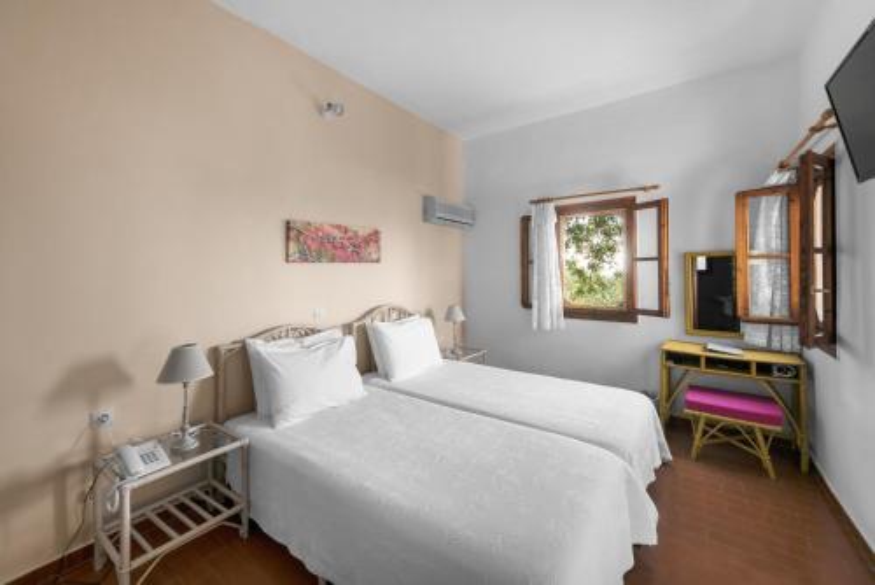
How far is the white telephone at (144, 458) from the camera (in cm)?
163.1
